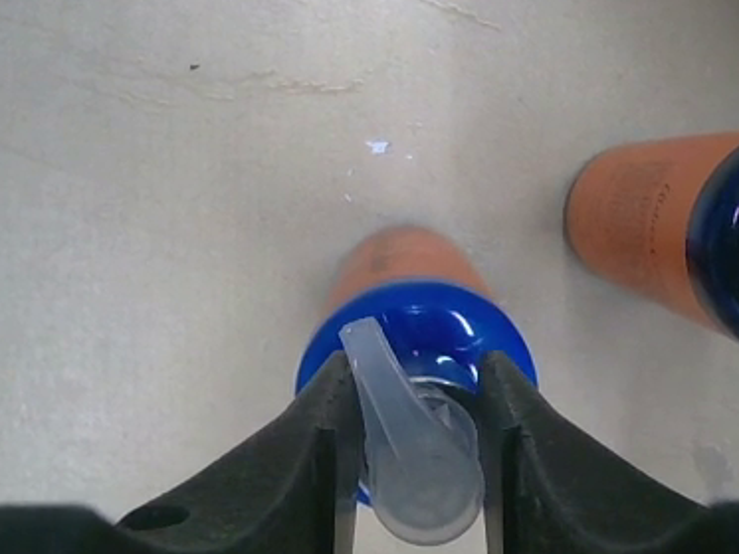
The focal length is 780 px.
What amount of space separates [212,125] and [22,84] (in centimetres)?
7.2

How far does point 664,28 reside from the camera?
295 mm

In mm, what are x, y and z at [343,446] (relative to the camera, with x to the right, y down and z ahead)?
(-4, 24, 112)

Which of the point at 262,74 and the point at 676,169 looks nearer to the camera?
the point at 676,169

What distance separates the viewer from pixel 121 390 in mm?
314

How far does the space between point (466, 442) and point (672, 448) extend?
0.21 meters

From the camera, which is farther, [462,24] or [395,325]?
[462,24]

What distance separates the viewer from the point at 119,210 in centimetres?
30.5

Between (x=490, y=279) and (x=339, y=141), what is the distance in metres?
0.08

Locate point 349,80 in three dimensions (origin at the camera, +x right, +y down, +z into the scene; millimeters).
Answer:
(-7, -75, 298)

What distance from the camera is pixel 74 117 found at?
0.985 feet

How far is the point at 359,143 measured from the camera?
0.30 m

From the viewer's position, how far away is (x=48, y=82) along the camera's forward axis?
0.979 ft

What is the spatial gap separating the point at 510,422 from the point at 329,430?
24 millimetres

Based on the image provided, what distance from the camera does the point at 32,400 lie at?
12.38 inches

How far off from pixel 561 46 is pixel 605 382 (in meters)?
0.14

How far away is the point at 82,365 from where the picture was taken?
12.30 inches

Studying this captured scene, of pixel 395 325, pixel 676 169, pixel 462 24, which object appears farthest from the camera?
pixel 462 24

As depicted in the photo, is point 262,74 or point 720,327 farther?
point 262,74

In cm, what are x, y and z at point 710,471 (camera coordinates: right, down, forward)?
(14.4, 8.3, 31.8)

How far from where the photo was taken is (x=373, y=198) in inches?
11.94

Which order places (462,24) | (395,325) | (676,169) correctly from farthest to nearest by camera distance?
1. (462,24)
2. (676,169)
3. (395,325)

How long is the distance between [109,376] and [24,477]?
0.179ft
